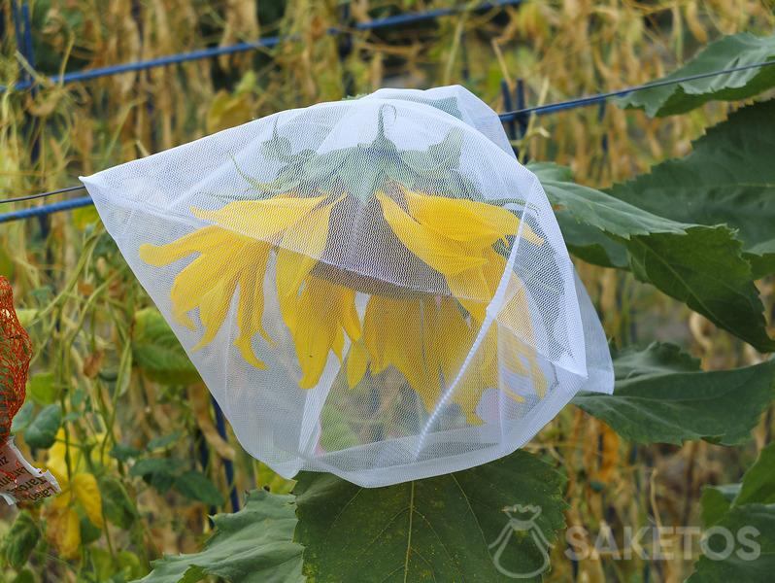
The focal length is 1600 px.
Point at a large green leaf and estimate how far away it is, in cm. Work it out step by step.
Pixel: (430, 525)
Opposite edges: (296, 536), (562, 509)
Span in the image = √((562 - 296)² + (536 - 509)²) = 267 px
Actual span ≈ 18.5 cm
Depth = focal length × actual span / span in the image = 1600 × 18.5 / 267 = 110.9 cm
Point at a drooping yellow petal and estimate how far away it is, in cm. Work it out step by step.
Pixel: (261, 215)
Opposite edges: (195, 216), (324, 199)
Span in the image = √((324 - 195)² + (216 - 199)²) = 130 px
Actual span ≈ 8.3 cm
Depth = focal length × actual span / span in the image = 1600 × 8.3 / 130 = 102.2 cm
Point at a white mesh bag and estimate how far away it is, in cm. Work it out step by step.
Pixel: (365, 285)
Opposite edges: (85, 180), (610, 378)
Span in the image = √((610 - 85)² + (378 - 180)²) = 561 px
Actual span ≈ 35.9 cm
Depth = focal length × actual span / span in the image = 1600 × 35.9 / 561 = 102.4 cm
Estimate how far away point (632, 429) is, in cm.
124.0
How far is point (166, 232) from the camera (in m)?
1.035
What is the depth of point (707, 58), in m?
1.478
